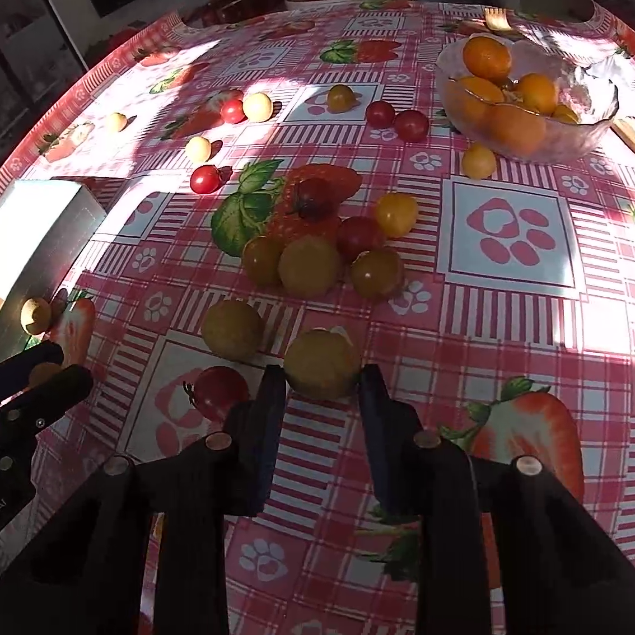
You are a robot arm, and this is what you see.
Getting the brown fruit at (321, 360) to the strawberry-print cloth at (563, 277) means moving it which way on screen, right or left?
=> right
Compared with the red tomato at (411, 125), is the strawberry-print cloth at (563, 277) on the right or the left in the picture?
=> right
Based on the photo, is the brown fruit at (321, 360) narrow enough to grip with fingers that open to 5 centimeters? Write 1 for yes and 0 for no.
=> 1
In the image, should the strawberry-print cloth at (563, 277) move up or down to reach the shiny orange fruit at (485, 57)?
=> up
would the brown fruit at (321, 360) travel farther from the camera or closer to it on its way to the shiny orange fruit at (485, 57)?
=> farther
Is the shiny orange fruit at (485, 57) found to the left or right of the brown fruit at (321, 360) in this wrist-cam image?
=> right
